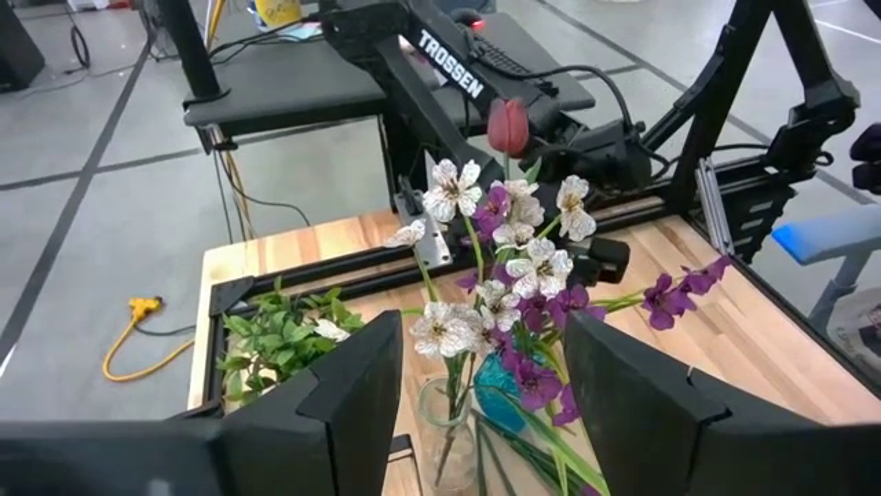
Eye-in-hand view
> Between the dark red bloom @ <510, 117> and the turquoise vase @ <497, 411>, what's the distance?
Close to 12.6 inches.
> I need the width of the dark red bloom @ <510, 117>.
Close to 1.7 inches.
